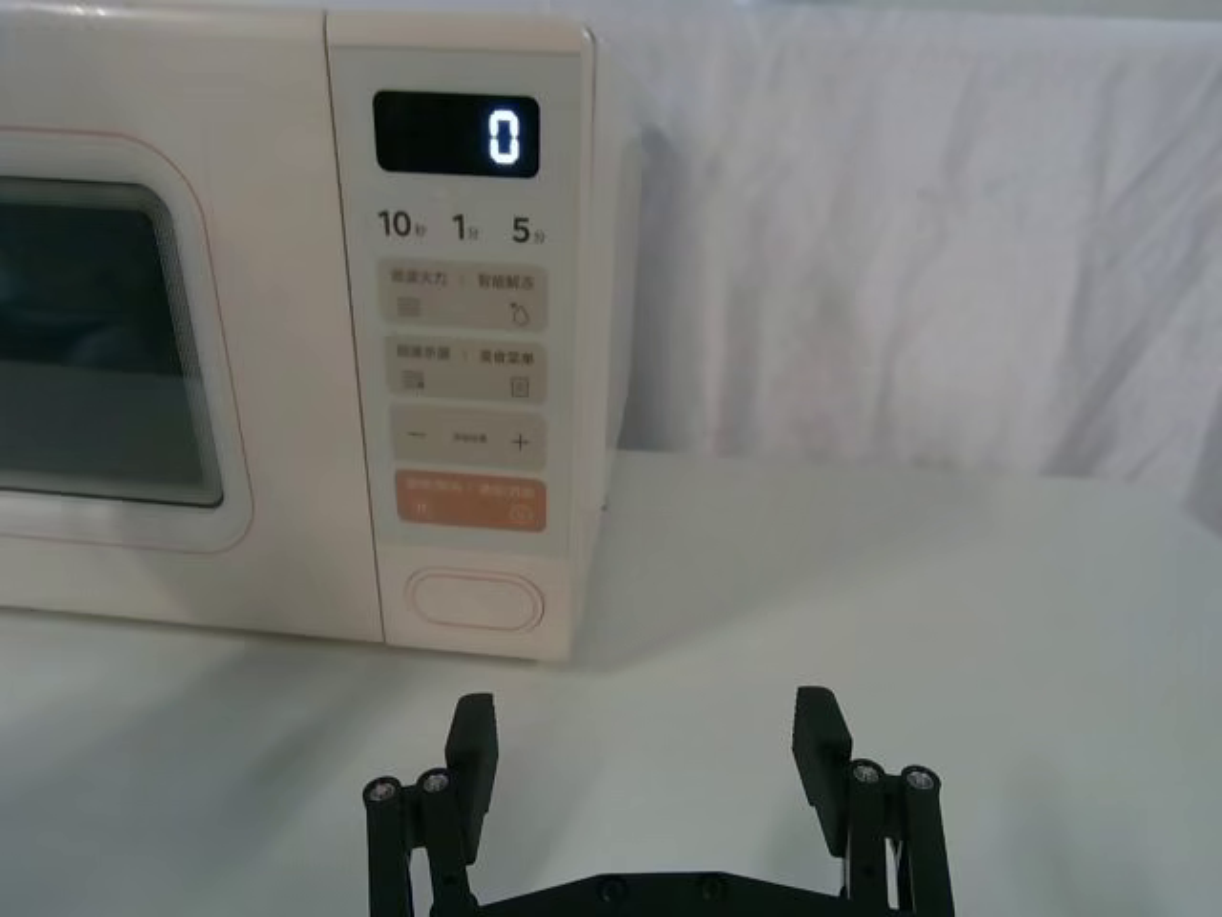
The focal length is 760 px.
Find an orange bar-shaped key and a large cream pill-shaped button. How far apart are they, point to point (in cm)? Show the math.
Orange bar-shaped key: pixel (472, 505), depth ~ 28.8 cm
Large cream pill-shaped button: pixel (472, 600), depth ~ 30.7 cm
Offset across the image ~ 4.0 cm
Depth offset = 30.7 - 28.8 = 1.9 cm
Straight-line distance = sqrt(offset across the image**2 + depth offset**2) = sqrt(4.0**2 + 1.9**2) = 4.4 cm
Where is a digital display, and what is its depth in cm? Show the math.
Position in the image: (453, 132)
Opposite edges: (375, 131), (539, 137)
Span in the image = sqrt((539 - 375)**2 + (137 - 131)**2) = 164 px
Actual span ~ 5.2 cm
Distance = focal length * actual span / span in the image = 760 * 5.2 / 164 = 24.1 cm
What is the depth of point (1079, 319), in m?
0.564
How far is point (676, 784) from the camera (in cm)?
28.1
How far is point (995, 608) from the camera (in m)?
0.393
